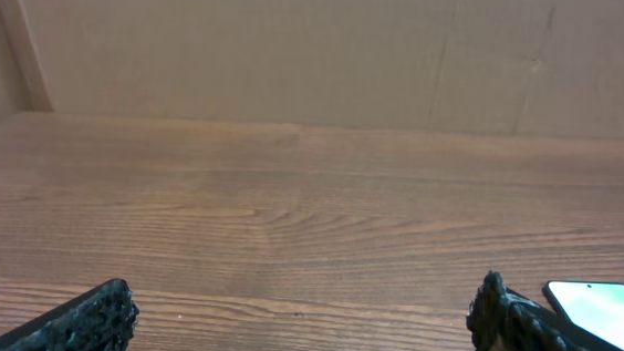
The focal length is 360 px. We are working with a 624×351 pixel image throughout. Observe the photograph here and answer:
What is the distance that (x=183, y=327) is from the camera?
27.8 cm

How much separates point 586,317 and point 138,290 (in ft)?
1.215

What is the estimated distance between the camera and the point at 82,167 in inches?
19.03

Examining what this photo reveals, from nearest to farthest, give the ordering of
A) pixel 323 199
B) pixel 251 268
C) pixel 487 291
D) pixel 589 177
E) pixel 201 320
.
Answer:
pixel 487 291
pixel 201 320
pixel 251 268
pixel 323 199
pixel 589 177

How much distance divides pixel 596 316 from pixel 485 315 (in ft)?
0.907

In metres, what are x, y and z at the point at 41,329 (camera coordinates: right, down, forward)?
(-0.049, 0.028, 0.064)

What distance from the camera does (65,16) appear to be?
568 mm

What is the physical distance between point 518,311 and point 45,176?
1.801ft

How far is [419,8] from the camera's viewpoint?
1.748ft

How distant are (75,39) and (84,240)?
40.3 centimetres

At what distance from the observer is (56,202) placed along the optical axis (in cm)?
41.4

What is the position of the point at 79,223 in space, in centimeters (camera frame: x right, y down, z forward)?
(-25.0, 5.1, 38.2)

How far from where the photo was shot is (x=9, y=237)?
1.181 ft

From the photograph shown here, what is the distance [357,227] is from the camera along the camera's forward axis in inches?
15.28

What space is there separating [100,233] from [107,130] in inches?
11.08

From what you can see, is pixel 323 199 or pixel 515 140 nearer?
pixel 323 199

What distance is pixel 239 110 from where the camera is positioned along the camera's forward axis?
626 mm

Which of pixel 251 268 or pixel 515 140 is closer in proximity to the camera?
pixel 251 268

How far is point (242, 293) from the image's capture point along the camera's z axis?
1.008 ft

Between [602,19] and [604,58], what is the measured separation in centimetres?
6.0

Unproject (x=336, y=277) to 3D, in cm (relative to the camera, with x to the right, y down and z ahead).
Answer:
(2.2, 9.2, 32.6)

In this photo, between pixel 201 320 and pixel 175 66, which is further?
pixel 175 66

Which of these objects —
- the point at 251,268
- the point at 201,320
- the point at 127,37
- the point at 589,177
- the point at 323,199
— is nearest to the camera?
the point at 201,320
